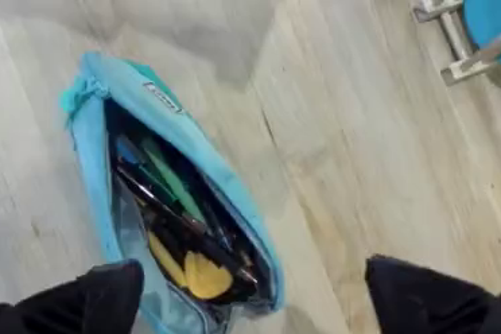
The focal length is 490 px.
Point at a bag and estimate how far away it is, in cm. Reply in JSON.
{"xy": [119, 101], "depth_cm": 31.4}
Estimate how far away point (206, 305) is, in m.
0.37
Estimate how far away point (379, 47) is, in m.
0.47
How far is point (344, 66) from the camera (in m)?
0.46
